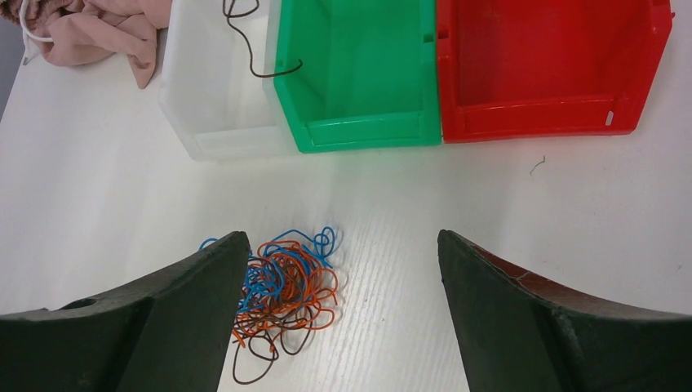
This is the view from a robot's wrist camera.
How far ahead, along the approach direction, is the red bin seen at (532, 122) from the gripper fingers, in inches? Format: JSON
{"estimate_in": 4.3}
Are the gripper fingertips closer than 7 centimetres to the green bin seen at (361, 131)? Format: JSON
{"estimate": false}
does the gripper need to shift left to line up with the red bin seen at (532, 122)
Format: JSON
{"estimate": false}
